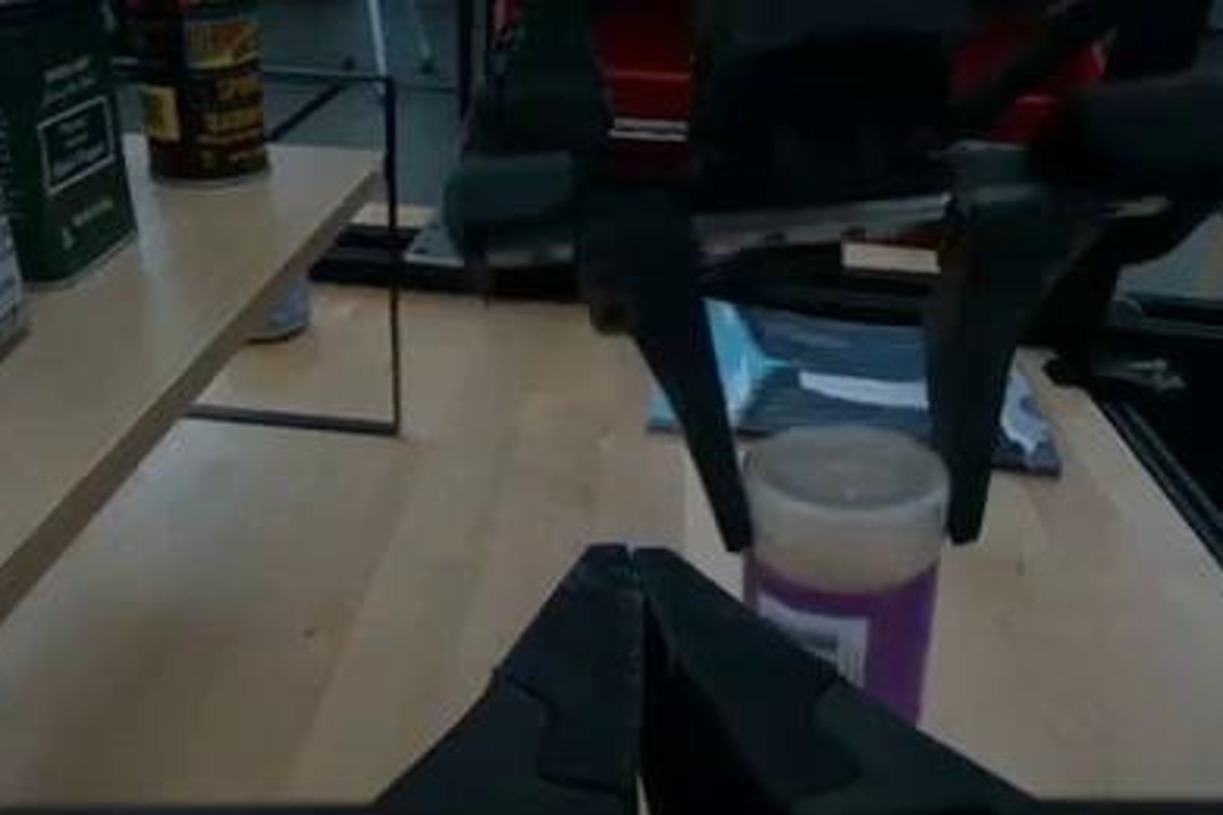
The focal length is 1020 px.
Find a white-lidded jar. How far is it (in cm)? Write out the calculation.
Position in the image: (848, 487)
Opposite edges: (751, 556), (937, 581)
Size in pixels = √((937 − 751)² + (581 − 556)²) = 188 px
Real size ≈ 4.2 cm
Depth = focal length × real size / size in pixels = 1020 × 4.2 / 188 = 22.8 cm
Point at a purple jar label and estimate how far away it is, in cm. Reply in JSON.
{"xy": [863, 631], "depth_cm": 23.1}
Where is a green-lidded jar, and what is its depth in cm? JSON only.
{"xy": [32, 23], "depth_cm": 28.0}
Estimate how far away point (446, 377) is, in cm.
59.2
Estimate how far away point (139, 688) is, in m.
0.365
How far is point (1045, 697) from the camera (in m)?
0.383
